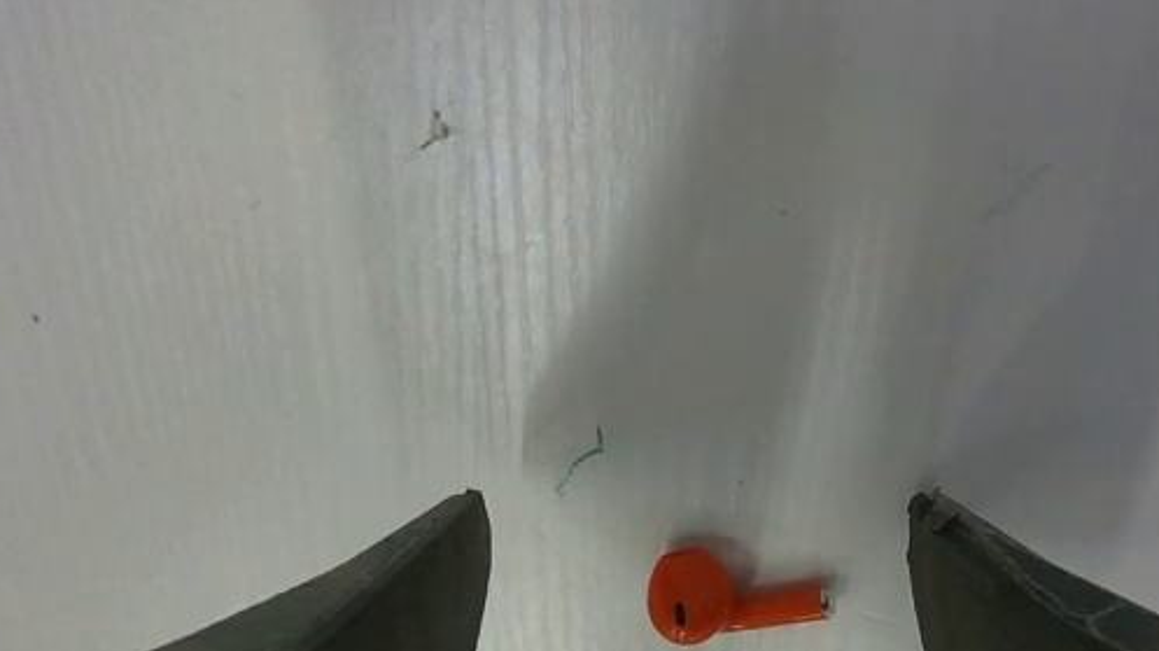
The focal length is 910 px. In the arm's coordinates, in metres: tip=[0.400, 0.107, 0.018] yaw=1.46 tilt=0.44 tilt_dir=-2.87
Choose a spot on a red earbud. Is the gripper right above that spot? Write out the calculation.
Red earbud: at (696, 598)
Where the gripper would land: (705, 487)
Offset right in the picture ≈ -0.001 m
Offset up in the picture ≈ -0.020 m
Picture right, in the arm's axes = (cos(yaw), sin(yaw)) = (cos(1.46), sin(1.46)) = (0.111, 0.994)
Picture up, in the arm's axes = (-sin(yaw), cos(yaw)) = (-0.994, 0.111)
Move = offset right · picture right + offset up · picture up = -0.001 · (0.111, 0.994) + (-0.020) · (-0.994, 0.111) = (0.020, -0.003) m
New position = tip + move = (0.400, 0.107) + (0.020, -0.003) = (0.420, 0.104) m
Distance to move = √(0.020² + (-0.003)²) = 0.02022 m
Lined up (within 0.02 m)? 0.02022 ≥ 0.02, so no
